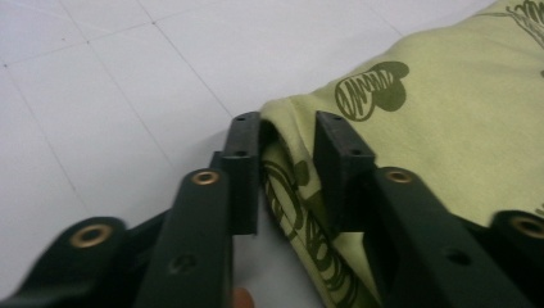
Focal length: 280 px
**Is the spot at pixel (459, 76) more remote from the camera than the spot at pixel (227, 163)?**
Yes.

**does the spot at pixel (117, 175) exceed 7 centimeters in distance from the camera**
Yes.

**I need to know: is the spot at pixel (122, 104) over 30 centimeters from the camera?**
No.

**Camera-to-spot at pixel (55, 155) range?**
9.7 centimeters.

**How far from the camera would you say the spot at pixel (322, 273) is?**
8.0 centimeters.

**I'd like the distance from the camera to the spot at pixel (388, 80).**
10.5 centimeters.

